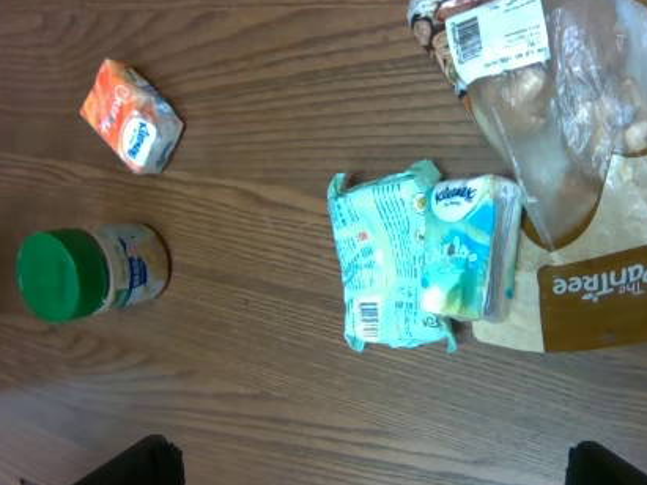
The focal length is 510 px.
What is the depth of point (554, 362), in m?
0.313
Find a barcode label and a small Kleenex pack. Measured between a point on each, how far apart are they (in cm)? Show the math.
Barcode label: pixel (369, 306), depth ≈ 33.4 cm
Small Kleenex pack: pixel (474, 211), depth ≈ 26.0 cm
Gap across the image ≈ 7.6 cm
Depth gap = 33.4 - 26.0 = 7.4 cm
Distance = sqrt(gap across the image^2 + depth gap^2) = sqrt(7.6^2 + 7.4^2) = 10.6 cm
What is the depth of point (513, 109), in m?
0.266
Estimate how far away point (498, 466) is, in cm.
33.9
